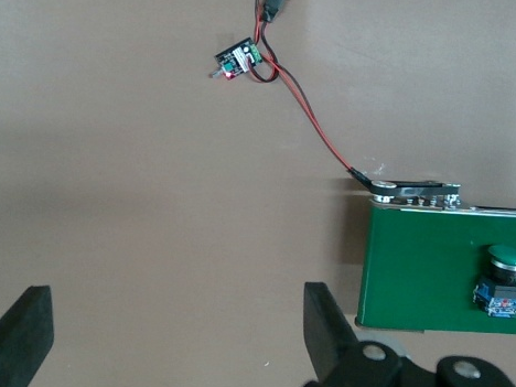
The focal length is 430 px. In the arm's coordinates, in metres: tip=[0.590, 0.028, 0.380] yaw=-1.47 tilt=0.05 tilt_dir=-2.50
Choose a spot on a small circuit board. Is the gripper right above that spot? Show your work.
Small circuit board: pixel (242, 56)
Going straight down, the gripper lands at: (192, 142)
Error right in the image ≈ 0.064 m
Error up in the image ≈ 0.107 m
Image right, in the arm's axes = (cos(yaw), sin(yaw)) = (cos(-1.47), sin(-1.47)) = (0.101, -0.995)
Image up, in the arm's axes = (-sin(yaw), cos(yaw)) = (0.995, 0.101)
Move = error right · image right + error up · image up = 0.064 · (0.101, -0.995) + 0.107 · (0.995, 0.101) = (0.113, -0.053) m
New position = tip + move = (0.590, 0.028) + (0.113, -0.053) = (0.703, -0.025) m
Distance to move = √(0.113² + (-0.053)²) = 0.125 m
Lined up (within 0.02 m)? 0.125 ≥ 0.02, so no
